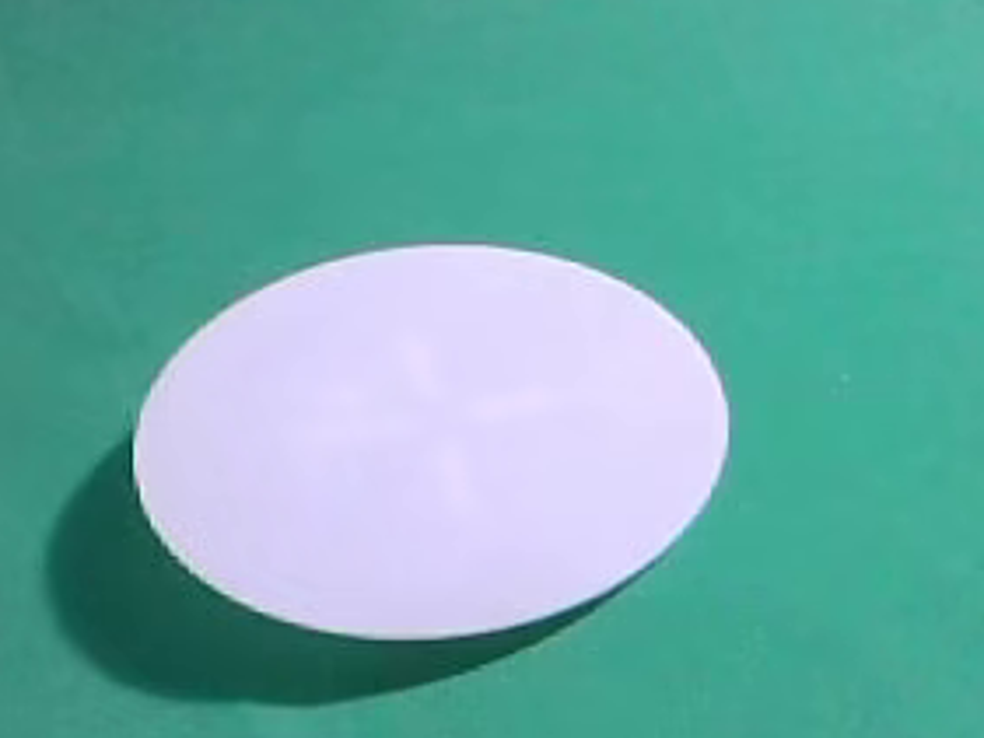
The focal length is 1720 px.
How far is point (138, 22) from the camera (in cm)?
53.2
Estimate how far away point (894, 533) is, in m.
0.318
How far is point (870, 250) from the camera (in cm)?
38.8
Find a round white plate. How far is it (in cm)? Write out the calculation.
Position in the image: (418, 442)
Edges: (134, 442), (726, 442)
Apparent size = 726 − 134 = 592 px
Physical size ≈ 11.9 cm
Distance from the camera = focal length × physical size / apparent size = 1720 × 11.9 / 592 = 34.6 cm
